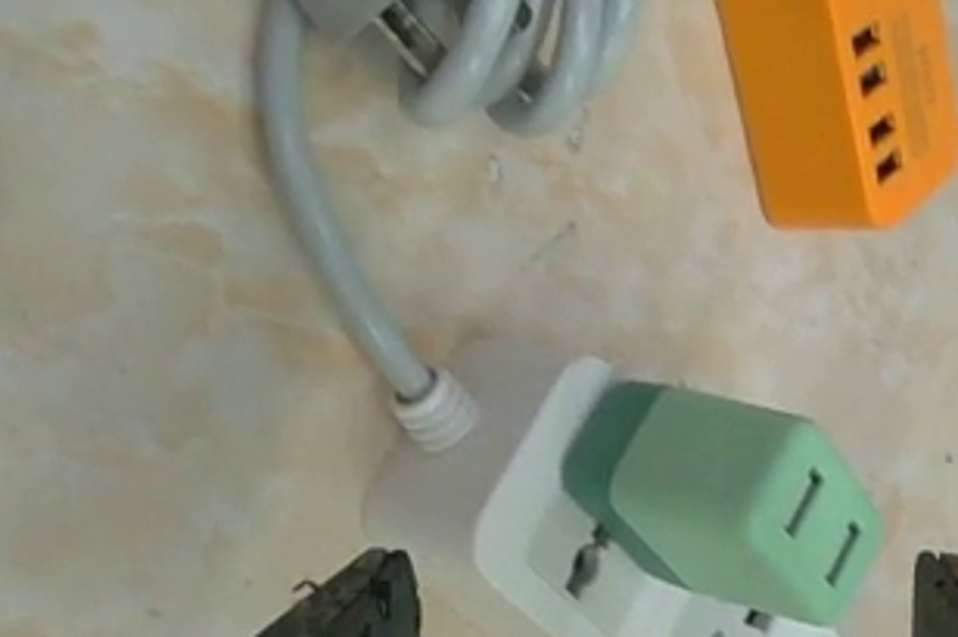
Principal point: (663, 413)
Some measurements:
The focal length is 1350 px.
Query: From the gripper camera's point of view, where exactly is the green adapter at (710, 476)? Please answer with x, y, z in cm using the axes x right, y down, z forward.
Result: 0.8, 1.1, 23.2
